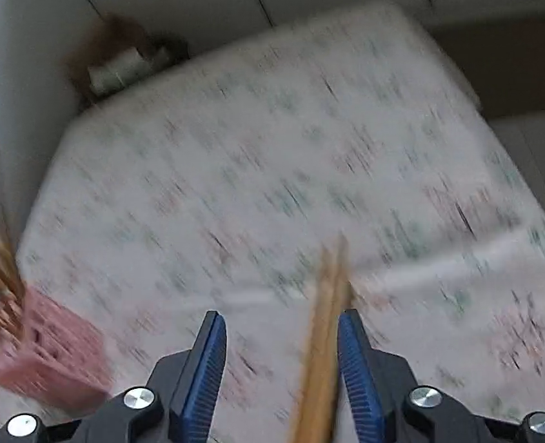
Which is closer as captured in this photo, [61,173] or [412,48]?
[412,48]

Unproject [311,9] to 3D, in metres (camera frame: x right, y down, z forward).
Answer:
(0.091, -0.517, 0.869)

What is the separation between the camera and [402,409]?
0.074m

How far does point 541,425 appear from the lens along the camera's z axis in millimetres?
59

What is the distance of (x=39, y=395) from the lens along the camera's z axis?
0.284m

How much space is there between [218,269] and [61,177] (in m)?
0.366

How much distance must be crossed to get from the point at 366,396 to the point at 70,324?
12.23 inches

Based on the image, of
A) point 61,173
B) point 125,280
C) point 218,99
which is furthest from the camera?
point 61,173

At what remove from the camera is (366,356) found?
94mm

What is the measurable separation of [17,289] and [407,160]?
0.343 metres

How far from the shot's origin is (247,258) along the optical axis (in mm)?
337

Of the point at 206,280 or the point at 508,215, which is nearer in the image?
the point at 508,215

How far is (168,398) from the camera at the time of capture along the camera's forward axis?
3.14 inches

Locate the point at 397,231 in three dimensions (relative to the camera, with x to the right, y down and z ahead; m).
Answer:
(0.095, 0.008, 0.293)

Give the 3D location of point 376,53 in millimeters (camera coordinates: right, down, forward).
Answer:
(118, -193, 417)

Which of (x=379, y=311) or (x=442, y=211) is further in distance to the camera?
(x=442, y=211)

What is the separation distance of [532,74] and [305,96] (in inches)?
24.94

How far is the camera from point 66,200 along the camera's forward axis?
0.507 metres

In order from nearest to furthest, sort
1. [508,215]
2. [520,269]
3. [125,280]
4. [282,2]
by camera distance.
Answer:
[520,269] < [508,215] < [125,280] < [282,2]

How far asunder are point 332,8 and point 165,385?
0.970 metres

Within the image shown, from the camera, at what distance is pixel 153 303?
35.0cm

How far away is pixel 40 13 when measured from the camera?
69.3cm

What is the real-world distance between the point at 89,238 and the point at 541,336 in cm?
46.1
